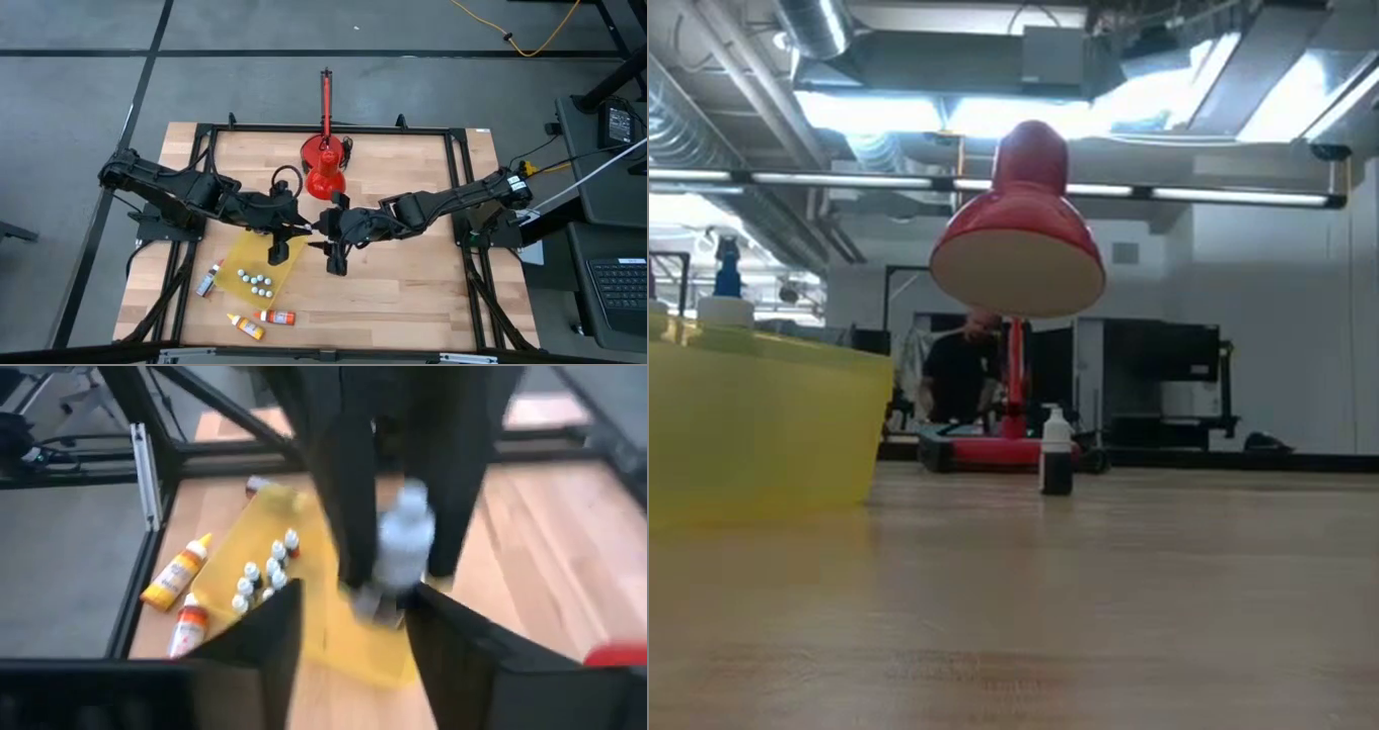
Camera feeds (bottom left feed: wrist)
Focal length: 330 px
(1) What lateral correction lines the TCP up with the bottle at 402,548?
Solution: Right 10 mm
